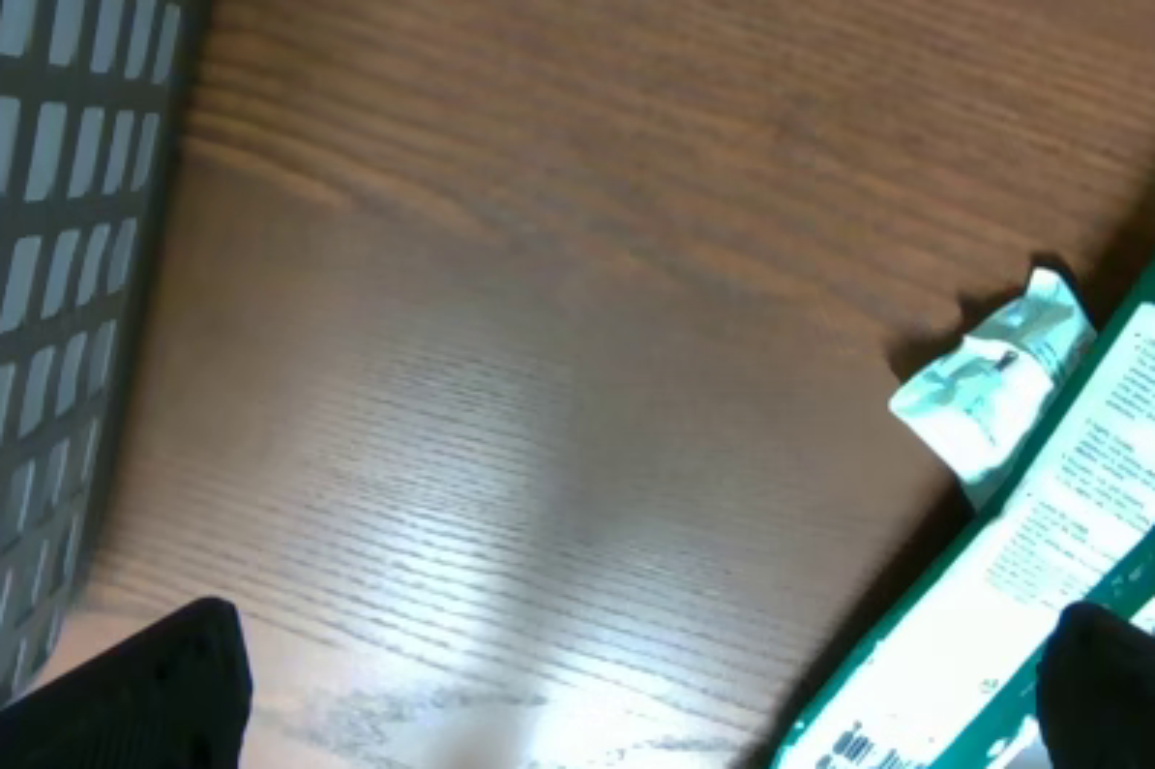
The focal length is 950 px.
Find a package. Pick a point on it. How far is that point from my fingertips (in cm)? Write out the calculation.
Where the fingertips would meet: pixel (622, 653), depth ≈ 9.5 cm
Package: pixel (967, 404), depth ≈ 35.6 cm
Ahead = object depth - fingertip depth = 35.6 - 9.5 = 26.1 cm
Right of the fingertips ≈ 12.8 cm
Down from the fingertips ≈ -0.2 cm
Distance = √(ahead² + right² + down²) = √(26.1² + 12.8² + (-0.2)²) = 29.1 cm
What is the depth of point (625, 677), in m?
0.397
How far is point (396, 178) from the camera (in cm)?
36.8
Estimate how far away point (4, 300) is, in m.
0.247
